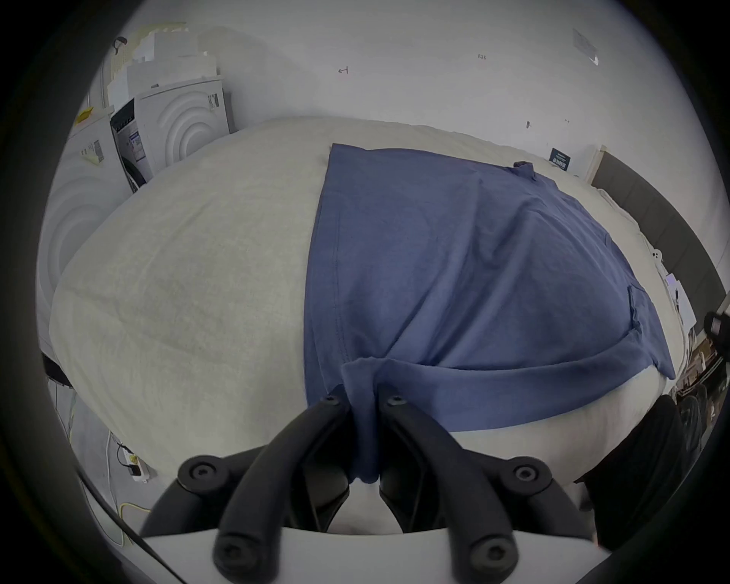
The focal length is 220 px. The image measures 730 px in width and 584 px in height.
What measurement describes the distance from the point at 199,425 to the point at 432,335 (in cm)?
16.3

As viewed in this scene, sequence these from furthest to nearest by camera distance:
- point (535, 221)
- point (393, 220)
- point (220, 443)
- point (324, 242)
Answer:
1. point (535, 221)
2. point (393, 220)
3. point (324, 242)
4. point (220, 443)

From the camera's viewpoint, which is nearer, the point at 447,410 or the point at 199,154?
the point at 447,410

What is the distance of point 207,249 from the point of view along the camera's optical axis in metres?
0.18

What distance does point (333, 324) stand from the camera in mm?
137

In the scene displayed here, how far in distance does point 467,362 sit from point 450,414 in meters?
0.04

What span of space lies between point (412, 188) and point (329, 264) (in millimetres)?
170

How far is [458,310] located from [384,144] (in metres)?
0.42

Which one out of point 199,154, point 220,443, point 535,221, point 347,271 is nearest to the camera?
point 220,443

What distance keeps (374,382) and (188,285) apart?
18.1 centimetres

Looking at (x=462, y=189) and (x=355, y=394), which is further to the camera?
(x=462, y=189)

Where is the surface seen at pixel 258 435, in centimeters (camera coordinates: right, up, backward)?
(-6.1, -8.2, -9.6)

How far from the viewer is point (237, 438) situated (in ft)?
0.30

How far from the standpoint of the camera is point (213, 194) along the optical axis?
0.25 m

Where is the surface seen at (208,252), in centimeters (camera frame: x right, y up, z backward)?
(-15.8, 4.1, -17.8)

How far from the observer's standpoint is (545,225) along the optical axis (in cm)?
23.5

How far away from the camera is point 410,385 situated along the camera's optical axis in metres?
0.11

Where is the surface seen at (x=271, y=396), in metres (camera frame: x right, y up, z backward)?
(-0.056, -0.061, -0.111)

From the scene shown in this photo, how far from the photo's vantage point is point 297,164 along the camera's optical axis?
30.8 centimetres

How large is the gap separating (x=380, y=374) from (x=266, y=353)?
7.4cm

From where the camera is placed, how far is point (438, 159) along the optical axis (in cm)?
34.9

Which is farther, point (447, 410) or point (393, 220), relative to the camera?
point (393, 220)

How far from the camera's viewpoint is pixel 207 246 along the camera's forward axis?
18.3 centimetres
